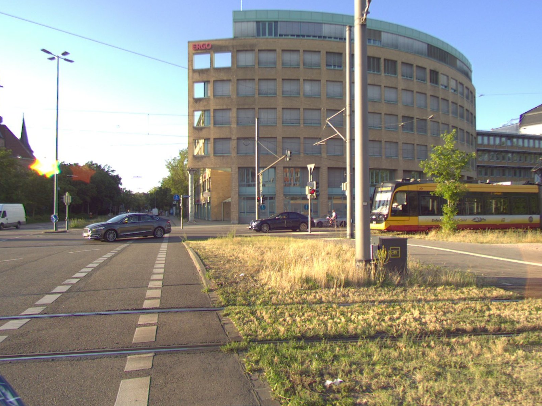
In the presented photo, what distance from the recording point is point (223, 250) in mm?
11654

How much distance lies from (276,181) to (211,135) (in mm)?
9786

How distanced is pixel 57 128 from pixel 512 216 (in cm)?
3518

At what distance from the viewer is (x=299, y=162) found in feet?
136

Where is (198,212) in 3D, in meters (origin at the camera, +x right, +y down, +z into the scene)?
(-15.66, 2.03, 72.37)

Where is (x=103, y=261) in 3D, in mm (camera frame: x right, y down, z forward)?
(-4920, 1653, 9671)

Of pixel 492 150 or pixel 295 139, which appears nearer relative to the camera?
pixel 295 139

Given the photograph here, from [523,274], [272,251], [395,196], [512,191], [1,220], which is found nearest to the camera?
[523,274]

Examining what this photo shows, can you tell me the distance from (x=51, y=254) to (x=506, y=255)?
591 inches

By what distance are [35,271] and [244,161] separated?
33.7 meters

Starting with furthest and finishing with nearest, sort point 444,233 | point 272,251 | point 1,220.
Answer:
1. point 1,220
2. point 444,233
3. point 272,251

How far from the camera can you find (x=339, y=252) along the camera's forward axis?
10.4m

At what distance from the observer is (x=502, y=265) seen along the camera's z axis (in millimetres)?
8858

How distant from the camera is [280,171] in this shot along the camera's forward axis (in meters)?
41.0

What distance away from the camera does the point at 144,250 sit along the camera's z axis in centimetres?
1284

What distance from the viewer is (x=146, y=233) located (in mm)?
18903

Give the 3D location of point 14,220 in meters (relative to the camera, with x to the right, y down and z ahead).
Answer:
(-28.51, 1.91, 36.15)

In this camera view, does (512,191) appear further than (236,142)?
No

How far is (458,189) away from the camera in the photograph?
18.6 meters

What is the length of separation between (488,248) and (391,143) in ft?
114

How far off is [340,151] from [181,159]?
97.7 feet

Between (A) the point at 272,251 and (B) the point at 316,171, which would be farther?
(B) the point at 316,171

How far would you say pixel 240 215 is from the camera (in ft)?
136
